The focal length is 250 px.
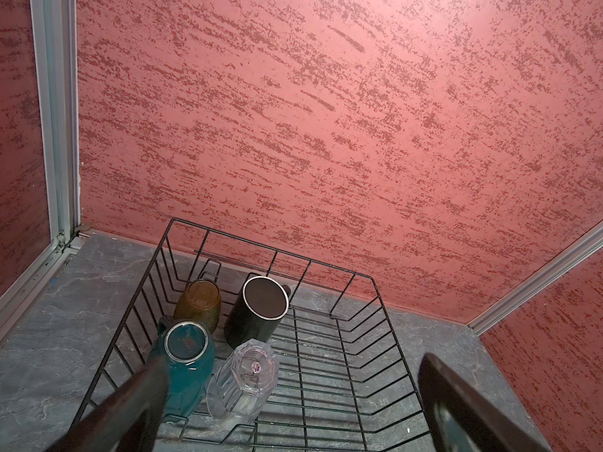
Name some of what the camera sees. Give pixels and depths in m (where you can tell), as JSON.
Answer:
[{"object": "clear glass", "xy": [247, 375]}, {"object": "teal mug", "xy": [187, 364], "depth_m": 0.272}]

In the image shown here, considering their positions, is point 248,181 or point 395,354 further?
point 395,354

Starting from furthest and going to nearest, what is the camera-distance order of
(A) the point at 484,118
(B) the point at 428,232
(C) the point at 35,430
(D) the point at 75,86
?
(B) the point at 428,232 → (A) the point at 484,118 → (D) the point at 75,86 → (C) the point at 35,430

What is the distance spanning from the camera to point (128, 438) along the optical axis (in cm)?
7.5

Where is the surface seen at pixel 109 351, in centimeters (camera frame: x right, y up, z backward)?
(-20.8, -12.7, -26.7)

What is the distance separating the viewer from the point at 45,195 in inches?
16.67

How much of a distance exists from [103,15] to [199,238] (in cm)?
37.5

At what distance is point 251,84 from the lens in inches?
15.56

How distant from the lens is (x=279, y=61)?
1.252ft

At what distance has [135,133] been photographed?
41.9 cm

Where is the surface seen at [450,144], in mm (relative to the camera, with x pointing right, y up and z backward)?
(285, 147, -494)

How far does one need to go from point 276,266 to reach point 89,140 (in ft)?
1.44

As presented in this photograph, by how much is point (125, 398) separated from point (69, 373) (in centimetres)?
38.7

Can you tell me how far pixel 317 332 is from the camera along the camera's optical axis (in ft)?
1.86

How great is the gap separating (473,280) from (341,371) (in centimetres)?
51.1

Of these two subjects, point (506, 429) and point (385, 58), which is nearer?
point (506, 429)

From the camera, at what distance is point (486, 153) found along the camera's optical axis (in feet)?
1.69

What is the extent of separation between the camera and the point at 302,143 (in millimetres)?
460
